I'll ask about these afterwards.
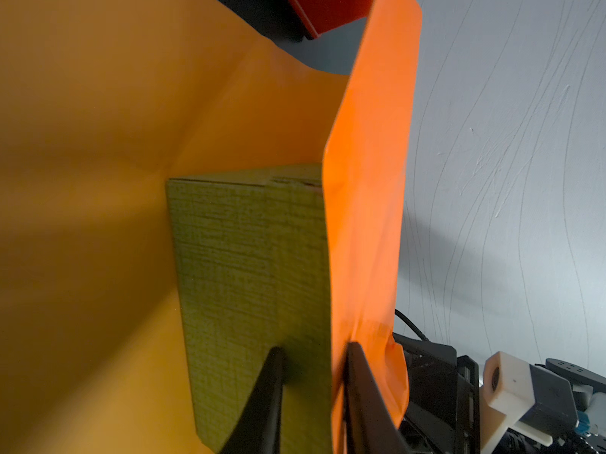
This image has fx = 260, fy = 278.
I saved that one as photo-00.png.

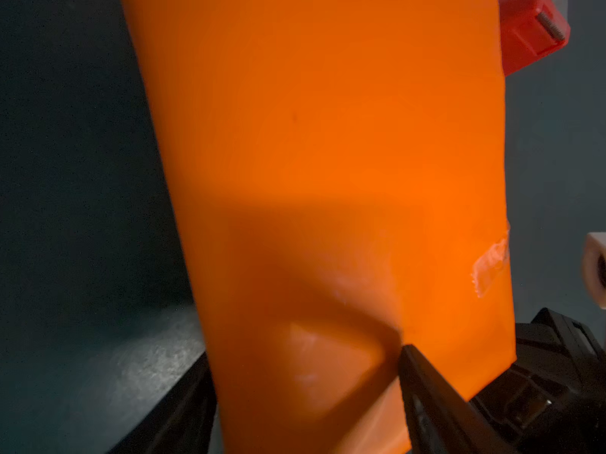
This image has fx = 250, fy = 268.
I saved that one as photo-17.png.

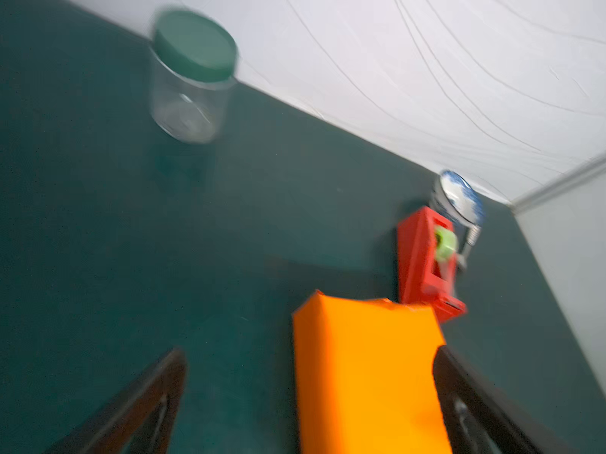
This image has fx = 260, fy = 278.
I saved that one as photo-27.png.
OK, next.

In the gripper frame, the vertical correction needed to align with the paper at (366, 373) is 0.112 m down.
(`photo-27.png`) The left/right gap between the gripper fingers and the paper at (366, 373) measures 0.049 m right.
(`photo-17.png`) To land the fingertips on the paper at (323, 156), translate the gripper 0.005 m right, 0.071 m up and 0.005 m forward.
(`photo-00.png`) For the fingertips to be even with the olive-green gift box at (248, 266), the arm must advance 0.007 m.
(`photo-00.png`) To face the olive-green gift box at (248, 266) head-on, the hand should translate 0.019 m left and 0.037 m up.
